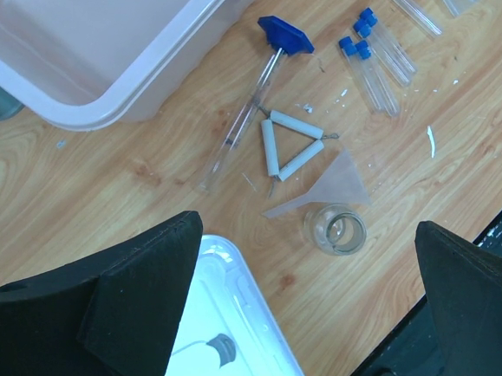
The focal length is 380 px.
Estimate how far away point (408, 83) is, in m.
0.394
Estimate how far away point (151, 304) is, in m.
0.105
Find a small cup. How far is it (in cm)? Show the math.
Location: (333, 223)
Edges: (320, 247), (352, 210)
Span in pixels = sqrt((352 - 320)^2 + (247 - 210)^2) = 49 px
Actual span: about 4.1 cm
Depth = focal length * actual span / span in pixels = 380 * 4.1 / 49 = 31.8 cm
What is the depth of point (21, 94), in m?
0.204
